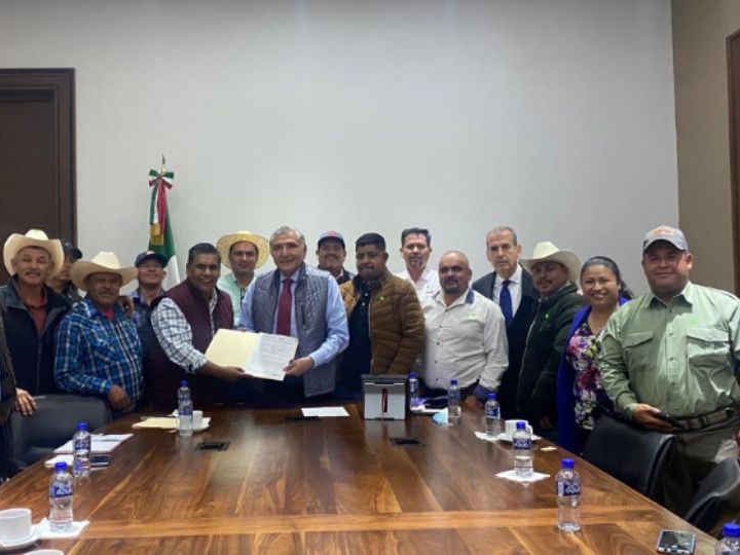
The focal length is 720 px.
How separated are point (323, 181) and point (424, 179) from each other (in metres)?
0.75

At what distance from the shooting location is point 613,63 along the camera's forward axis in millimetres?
5420

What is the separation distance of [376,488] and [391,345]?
6.16 ft

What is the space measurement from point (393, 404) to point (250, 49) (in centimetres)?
320

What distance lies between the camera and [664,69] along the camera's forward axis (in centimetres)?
541

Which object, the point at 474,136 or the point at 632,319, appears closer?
the point at 632,319

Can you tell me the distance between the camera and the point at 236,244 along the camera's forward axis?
4.23m

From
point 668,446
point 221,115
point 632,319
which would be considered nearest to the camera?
point 668,446

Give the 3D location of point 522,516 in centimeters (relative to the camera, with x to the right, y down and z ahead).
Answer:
(39, 61, 185)

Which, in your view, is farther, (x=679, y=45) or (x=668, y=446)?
(x=679, y=45)

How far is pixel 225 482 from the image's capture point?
215 cm

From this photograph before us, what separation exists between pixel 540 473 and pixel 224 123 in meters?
3.80

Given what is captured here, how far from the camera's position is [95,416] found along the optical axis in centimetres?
317

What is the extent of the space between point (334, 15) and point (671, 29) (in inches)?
97.5

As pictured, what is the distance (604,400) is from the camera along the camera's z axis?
325 cm

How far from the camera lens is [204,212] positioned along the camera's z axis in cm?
524

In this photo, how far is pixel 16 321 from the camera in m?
3.54

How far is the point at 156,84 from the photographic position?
205 inches

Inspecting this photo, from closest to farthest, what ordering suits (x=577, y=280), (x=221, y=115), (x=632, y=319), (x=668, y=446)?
(x=668, y=446), (x=632, y=319), (x=577, y=280), (x=221, y=115)

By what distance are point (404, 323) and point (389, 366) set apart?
0.82 feet

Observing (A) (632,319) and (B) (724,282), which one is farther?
(B) (724,282)

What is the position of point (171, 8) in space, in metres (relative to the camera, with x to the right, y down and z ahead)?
(-1.47, -1.98, 5.22)

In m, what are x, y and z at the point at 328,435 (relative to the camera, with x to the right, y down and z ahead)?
(-0.17, 0.63, 2.86)
